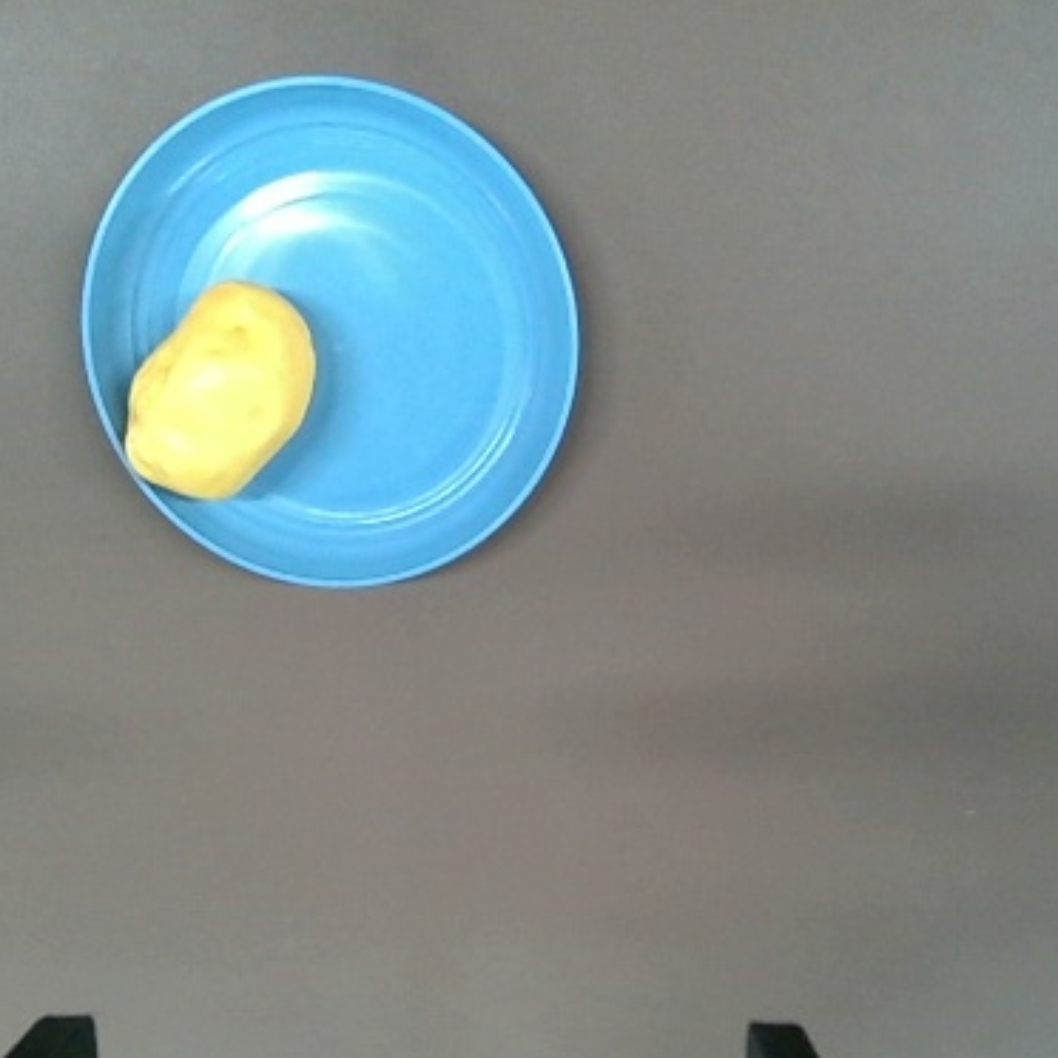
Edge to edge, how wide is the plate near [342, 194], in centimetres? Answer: 20.0 cm
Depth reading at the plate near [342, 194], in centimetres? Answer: 44.3 cm
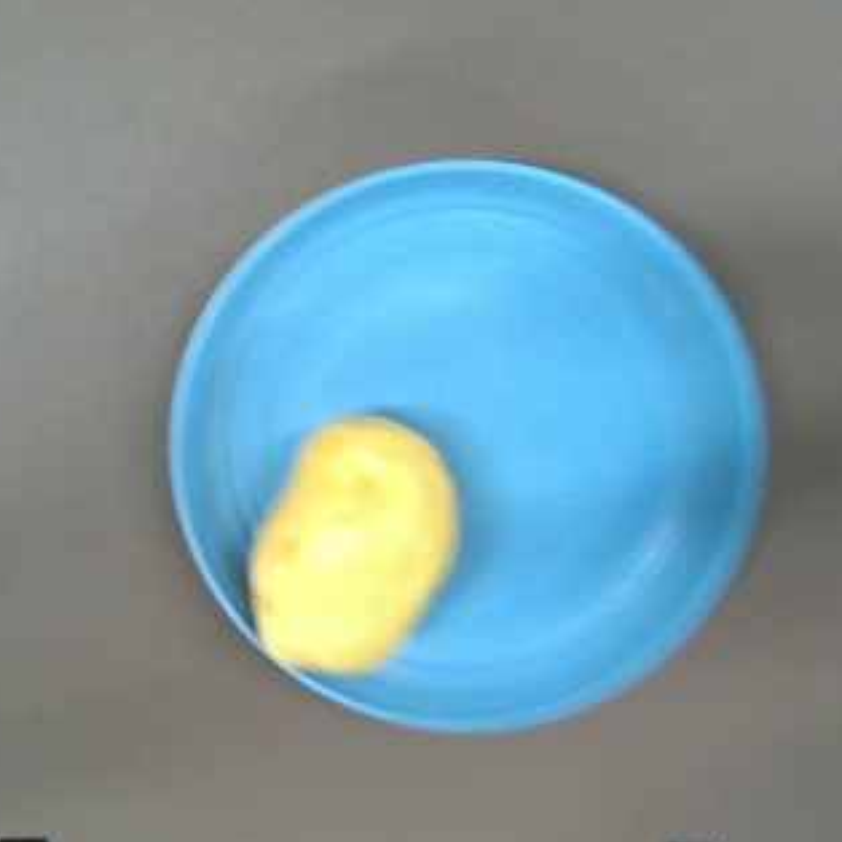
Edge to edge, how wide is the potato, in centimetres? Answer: 6.1 cm
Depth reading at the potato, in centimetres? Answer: 33.3 cm
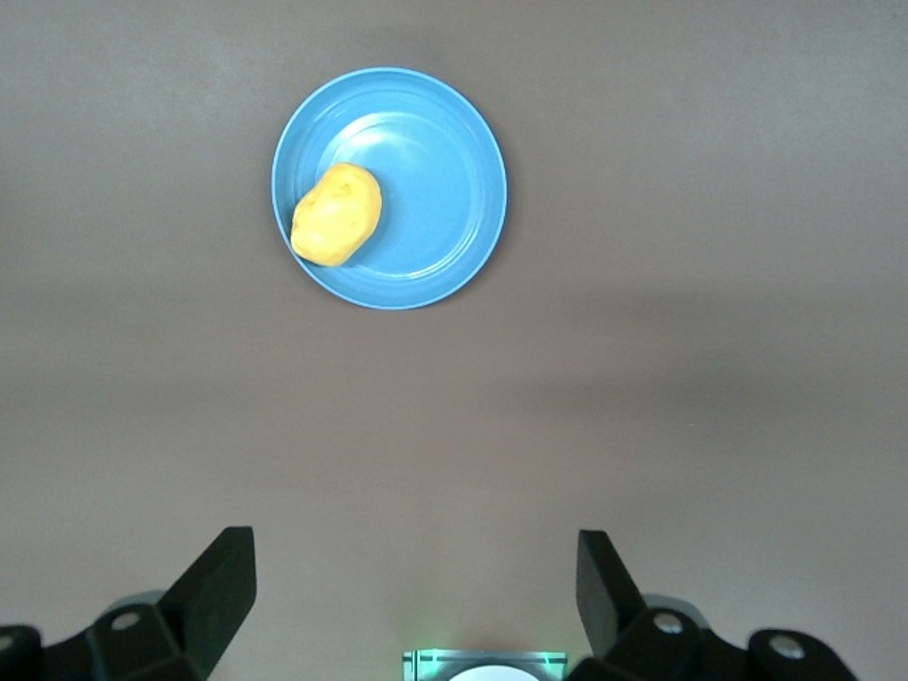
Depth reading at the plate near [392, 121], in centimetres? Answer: 46.7 cm
